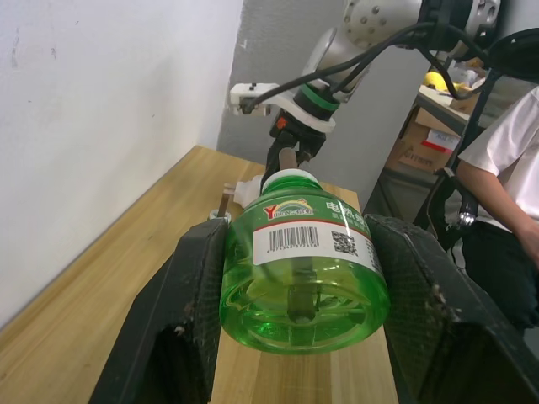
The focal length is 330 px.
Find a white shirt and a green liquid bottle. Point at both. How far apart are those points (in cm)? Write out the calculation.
White shirt: at (504, 151), depth: about 88.1 cm
Green liquid bottle: at (306, 289), depth: about 7.1 cm
Offset in the image plane: about 65.5 cm
Depth offset = 88.1 - 7.1 = 81.0 cm
Total distance = sqrt(offset in the image plane^2 + depth offset^2) = sqrt(65.5^2 + 81.0^2) = 104.2 cm
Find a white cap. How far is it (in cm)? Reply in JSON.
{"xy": [292, 172], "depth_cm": 11.3}
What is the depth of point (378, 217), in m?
0.088
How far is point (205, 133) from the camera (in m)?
0.654
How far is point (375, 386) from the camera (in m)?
0.265
